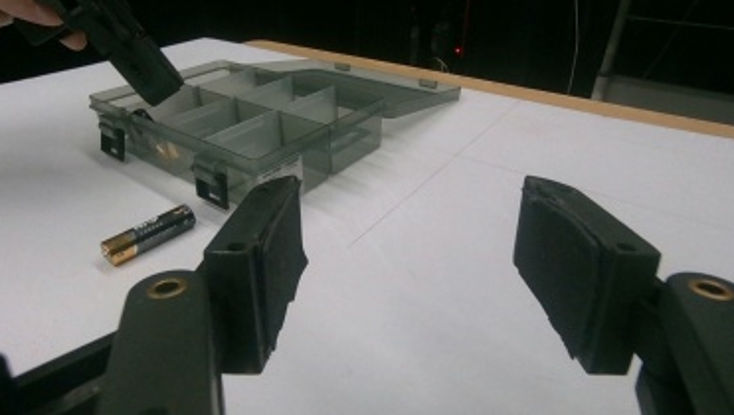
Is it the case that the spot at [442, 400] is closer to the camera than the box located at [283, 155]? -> yes
